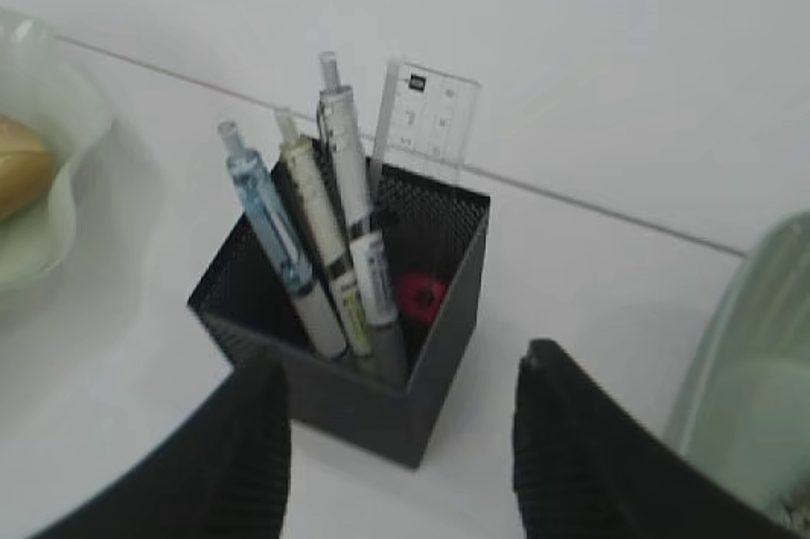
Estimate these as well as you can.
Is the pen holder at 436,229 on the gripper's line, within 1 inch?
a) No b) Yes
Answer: a
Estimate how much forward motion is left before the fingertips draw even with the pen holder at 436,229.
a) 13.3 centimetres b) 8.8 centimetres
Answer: a
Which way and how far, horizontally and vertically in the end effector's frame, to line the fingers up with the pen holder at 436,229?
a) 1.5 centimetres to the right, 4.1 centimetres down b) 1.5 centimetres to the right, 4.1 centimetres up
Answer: a
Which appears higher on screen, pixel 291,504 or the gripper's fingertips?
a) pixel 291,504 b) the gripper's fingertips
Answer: b
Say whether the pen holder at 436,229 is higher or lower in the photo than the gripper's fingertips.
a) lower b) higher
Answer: b
